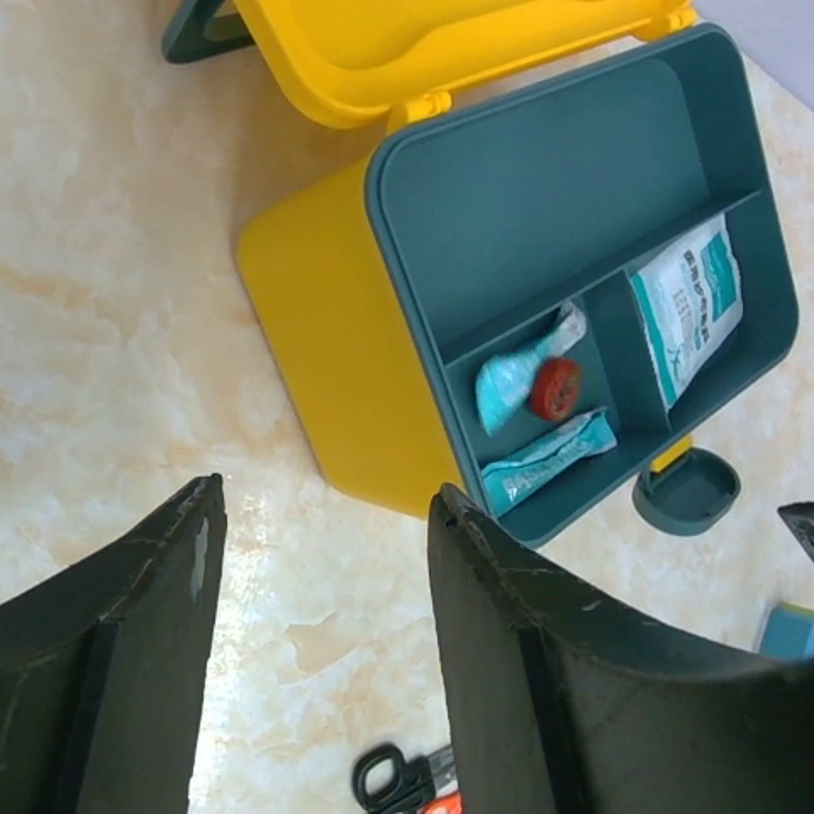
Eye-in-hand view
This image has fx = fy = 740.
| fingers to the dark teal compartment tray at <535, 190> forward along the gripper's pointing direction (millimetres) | 178 |
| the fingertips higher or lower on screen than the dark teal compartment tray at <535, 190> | lower |
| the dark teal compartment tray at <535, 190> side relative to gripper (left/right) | right |
